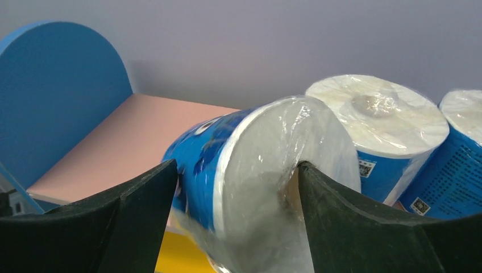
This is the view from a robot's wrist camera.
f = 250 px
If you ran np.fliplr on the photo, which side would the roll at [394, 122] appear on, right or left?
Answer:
left
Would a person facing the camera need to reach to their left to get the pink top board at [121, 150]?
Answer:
no
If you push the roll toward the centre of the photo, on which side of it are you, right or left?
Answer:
right
